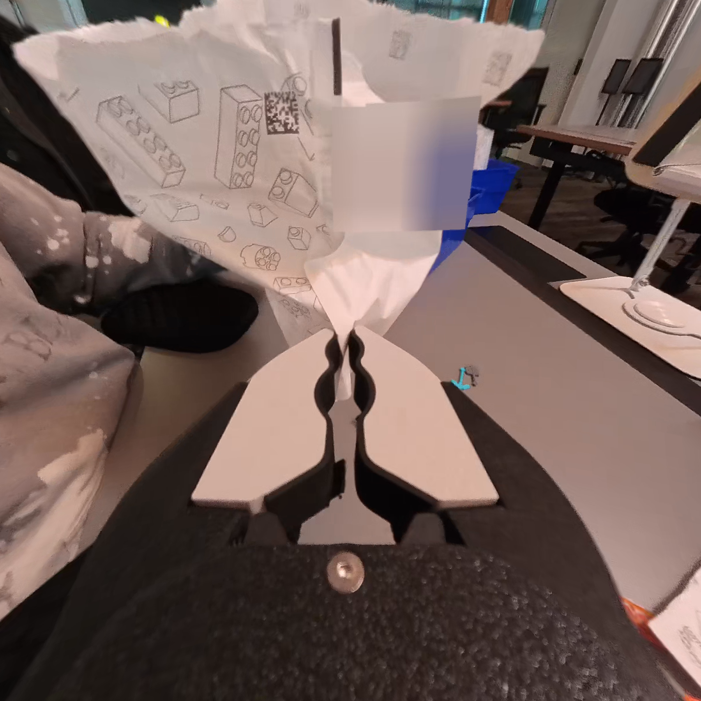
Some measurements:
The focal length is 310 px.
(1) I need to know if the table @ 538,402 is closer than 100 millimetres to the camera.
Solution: no
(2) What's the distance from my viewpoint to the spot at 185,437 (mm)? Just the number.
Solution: 77
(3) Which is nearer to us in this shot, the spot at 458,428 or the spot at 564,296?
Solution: spot at 458,428
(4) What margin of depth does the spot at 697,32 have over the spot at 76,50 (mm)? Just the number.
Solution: 3240
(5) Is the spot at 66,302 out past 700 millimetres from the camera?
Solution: no
